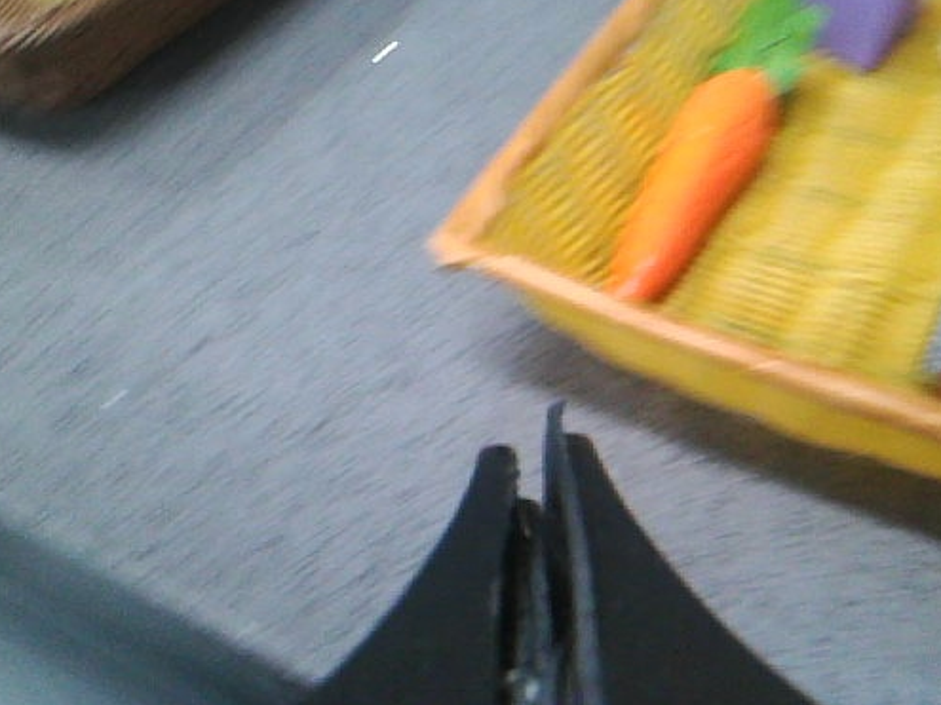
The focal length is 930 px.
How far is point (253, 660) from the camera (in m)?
0.281
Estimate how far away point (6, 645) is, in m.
0.306
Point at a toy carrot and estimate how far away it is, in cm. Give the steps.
Position in the image: (719, 137)
Endpoints: (675, 114), (760, 157)
Span in pixels = √((760 - 675)² + (157 - 114)²) = 95 px
Real span ≈ 4.1 cm
Depth = focal length × real span / span in pixels = 930 × 4.1 / 95 = 40.1 cm
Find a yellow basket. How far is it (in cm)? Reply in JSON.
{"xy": [799, 320], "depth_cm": 35.8}
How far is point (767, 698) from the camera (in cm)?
6.4
